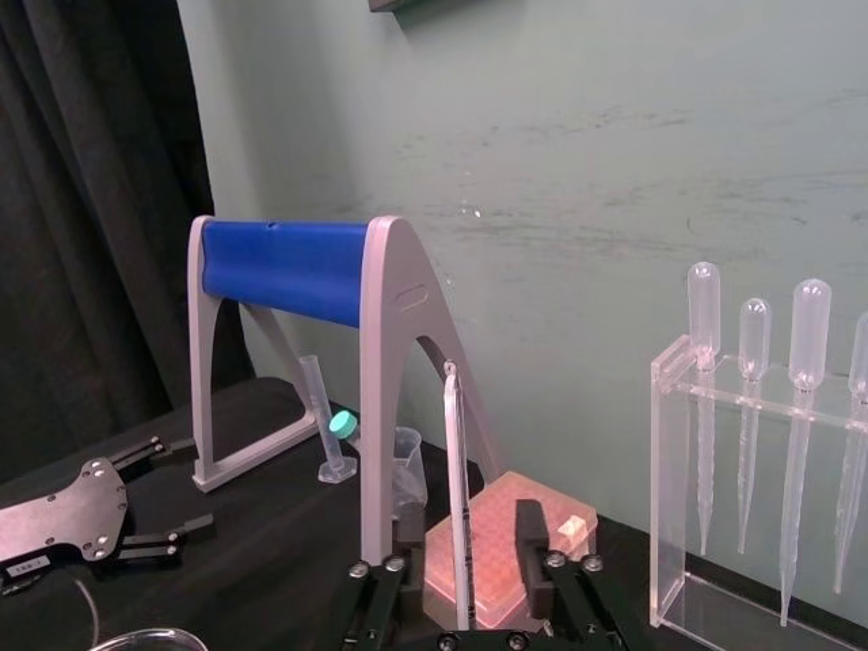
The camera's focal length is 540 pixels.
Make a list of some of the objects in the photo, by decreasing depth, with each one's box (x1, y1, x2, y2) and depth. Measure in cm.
plastic graduated cylinder: [300, 355, 358, 484]; 56.3 cm
tube with teal cap: [328, 411, 359, 450]; 44.1 cm
clear acrylic rack: [650, 335, 868, 651]; 35.7 cm
blue and white stand: [189, 216, 502, 564]; 33.0 cm
orange pipette tip box: [423, 472, 597, 631]; 32.7 cm
clear plastic pipette: [688, 262, 720, 555]; 26.2 cm
clear plastic pipette: [738, 298, 772, 553]; 25.8 cm
clear plastic pipette: [778, 279, 831, 627]; 23.9 cm

